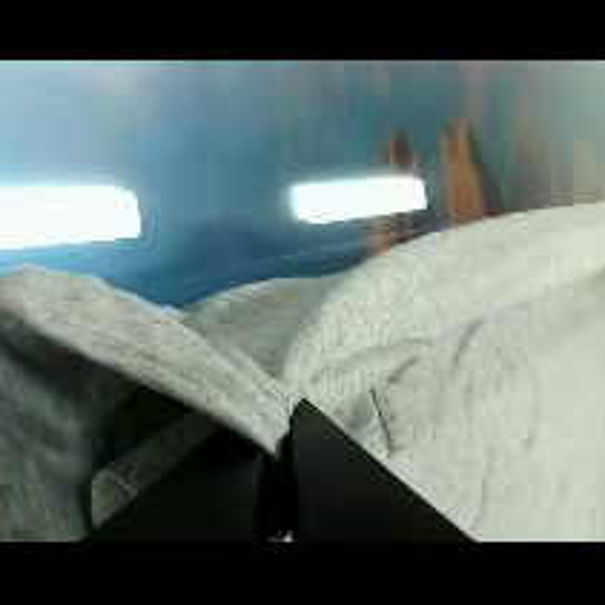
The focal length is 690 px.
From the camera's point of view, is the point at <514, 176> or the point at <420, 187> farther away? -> the point at <514, 176>
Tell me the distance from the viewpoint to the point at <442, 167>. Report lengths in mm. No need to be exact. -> approximately 398 millimeters
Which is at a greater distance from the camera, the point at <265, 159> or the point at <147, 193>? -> the point at <265, 159>
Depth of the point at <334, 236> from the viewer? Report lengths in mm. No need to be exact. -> approximately 321 millimeters
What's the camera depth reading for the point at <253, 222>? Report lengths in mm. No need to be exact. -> approximately 283 millimeters
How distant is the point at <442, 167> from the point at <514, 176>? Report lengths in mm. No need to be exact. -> approximately 92 millimeters
